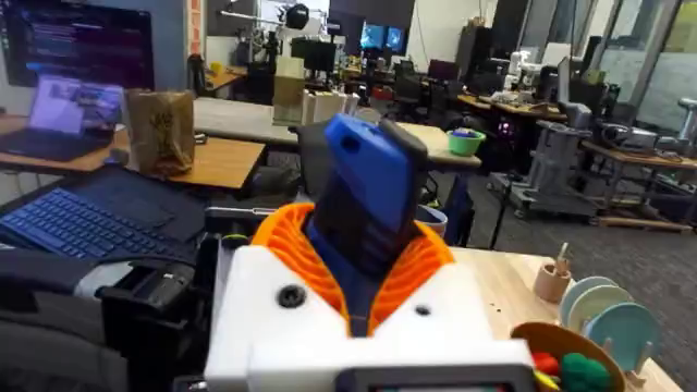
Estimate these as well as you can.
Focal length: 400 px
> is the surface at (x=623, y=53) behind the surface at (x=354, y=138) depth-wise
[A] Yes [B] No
[A] Yes
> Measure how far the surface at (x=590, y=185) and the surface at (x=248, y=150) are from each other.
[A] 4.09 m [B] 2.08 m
[A] 4.09 m
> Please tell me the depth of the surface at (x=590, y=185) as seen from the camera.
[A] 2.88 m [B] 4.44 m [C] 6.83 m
[B] 4.44 m
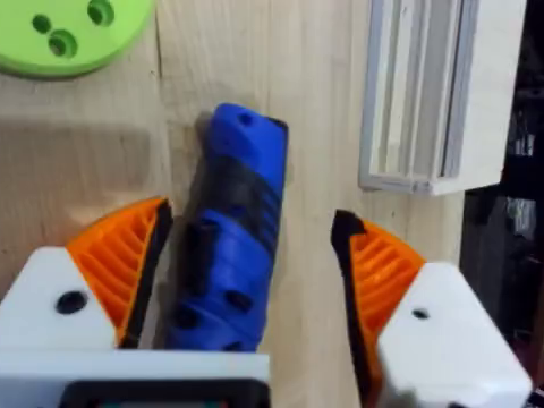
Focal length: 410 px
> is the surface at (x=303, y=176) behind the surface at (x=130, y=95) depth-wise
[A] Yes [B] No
[A] Yes
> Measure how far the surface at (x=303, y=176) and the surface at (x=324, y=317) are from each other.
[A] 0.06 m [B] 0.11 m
[B] 0.11 m
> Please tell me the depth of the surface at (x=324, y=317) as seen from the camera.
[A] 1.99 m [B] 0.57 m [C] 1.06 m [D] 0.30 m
[D] 0.30 m
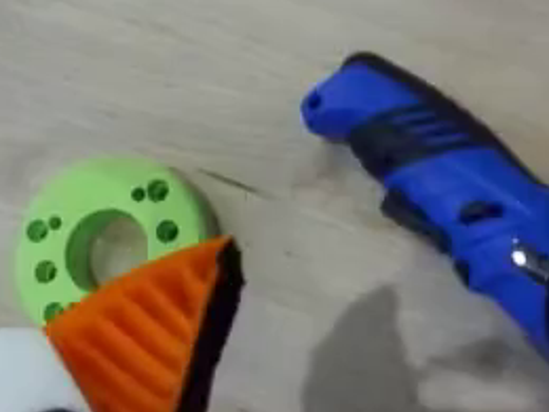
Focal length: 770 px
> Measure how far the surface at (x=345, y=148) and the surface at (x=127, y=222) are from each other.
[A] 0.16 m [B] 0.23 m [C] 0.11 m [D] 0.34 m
[C] 0.11 m
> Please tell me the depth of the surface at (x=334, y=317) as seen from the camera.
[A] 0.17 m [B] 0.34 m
[B] 0.34 m
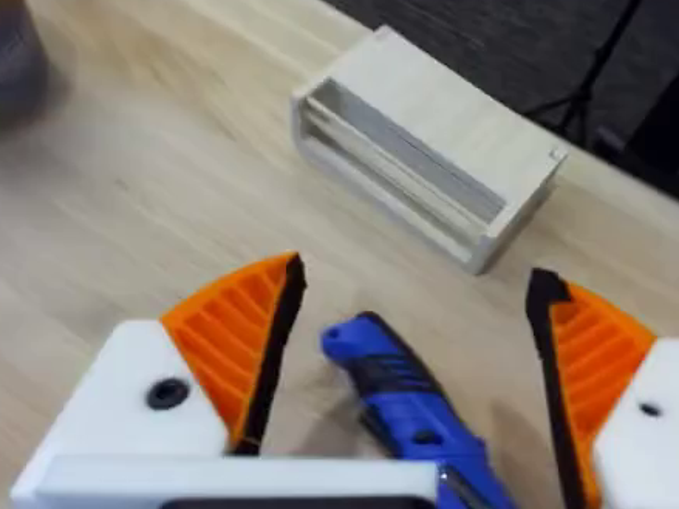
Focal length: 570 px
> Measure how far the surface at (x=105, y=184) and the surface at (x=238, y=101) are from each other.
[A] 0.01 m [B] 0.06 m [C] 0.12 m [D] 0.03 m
[C] 0.12 m
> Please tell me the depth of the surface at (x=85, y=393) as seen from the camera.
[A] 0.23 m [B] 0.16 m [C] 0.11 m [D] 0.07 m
[B] 0.16 m
